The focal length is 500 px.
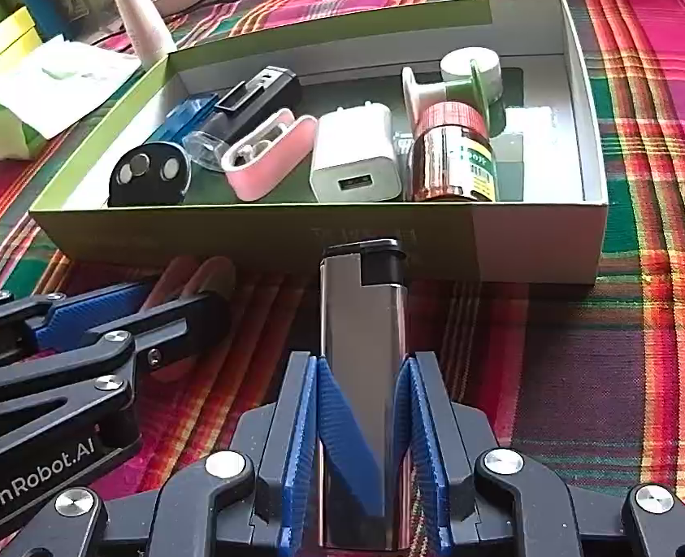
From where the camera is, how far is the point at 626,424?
114mm

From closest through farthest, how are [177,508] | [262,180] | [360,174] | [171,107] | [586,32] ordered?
[177,508], [360,174], [262,180], [586,32], [171,107]

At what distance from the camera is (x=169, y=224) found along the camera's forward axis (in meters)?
0.17

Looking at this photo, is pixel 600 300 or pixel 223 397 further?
pixel 223 397

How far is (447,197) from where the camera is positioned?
140 mm

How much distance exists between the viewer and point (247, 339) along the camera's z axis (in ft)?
0.56

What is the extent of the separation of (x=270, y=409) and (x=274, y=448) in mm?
13

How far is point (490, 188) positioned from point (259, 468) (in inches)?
4.10

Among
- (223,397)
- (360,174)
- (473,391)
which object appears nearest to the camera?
(473,391)

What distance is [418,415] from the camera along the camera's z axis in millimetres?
99

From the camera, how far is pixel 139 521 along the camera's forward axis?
0.07m

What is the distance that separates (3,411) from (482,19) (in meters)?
0.25

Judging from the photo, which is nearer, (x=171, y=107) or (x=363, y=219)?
(x=363, y=219)

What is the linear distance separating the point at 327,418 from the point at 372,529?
0.092 feet

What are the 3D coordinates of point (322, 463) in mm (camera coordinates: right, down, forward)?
(-5, 43, 110)

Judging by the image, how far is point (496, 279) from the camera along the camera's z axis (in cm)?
15.2

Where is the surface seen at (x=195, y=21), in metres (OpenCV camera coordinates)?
(-0.149, -0.253, 0.436)

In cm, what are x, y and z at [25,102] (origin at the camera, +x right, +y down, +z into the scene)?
(-25.3, -13.3, 32.1)

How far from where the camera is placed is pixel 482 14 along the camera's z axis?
0.21 m

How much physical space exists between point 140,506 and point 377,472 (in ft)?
0.17

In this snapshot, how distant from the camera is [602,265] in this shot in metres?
0.14

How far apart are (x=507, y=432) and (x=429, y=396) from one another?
39mm
